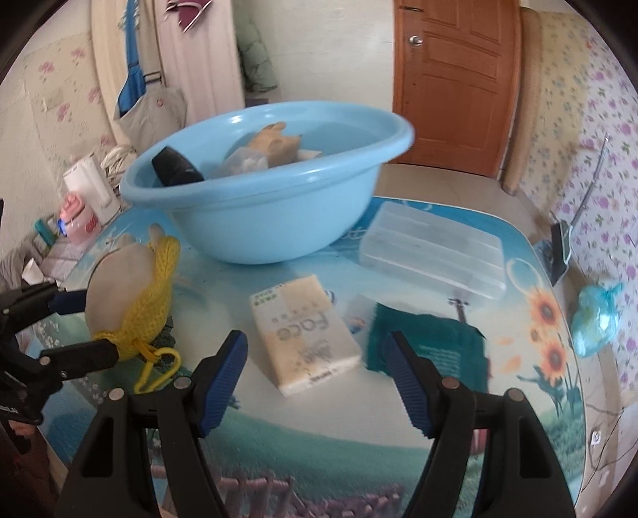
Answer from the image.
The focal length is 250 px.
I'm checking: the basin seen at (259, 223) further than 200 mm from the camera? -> no
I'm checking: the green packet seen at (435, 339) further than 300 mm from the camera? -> no
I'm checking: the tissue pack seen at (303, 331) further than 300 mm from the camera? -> no
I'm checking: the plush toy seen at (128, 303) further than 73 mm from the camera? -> yes
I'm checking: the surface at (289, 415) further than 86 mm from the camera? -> yes
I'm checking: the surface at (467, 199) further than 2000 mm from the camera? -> no
